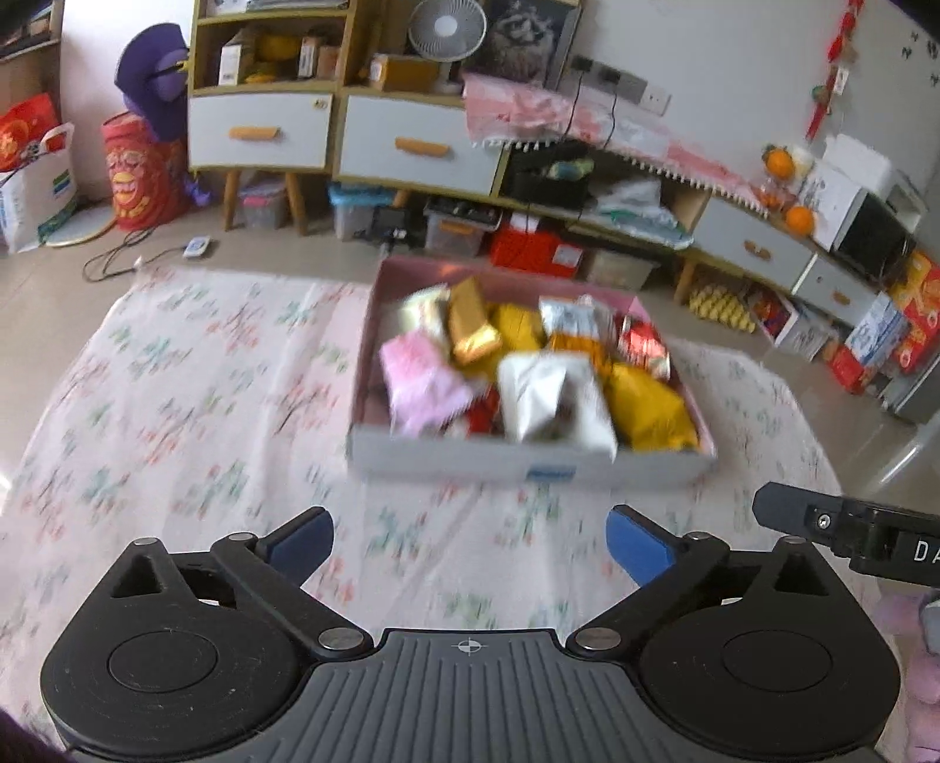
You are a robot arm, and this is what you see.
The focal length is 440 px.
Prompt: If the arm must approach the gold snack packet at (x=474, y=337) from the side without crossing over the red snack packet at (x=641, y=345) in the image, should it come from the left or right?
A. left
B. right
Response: A

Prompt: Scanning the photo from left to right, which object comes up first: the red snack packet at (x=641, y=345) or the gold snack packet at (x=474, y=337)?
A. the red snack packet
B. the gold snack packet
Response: B

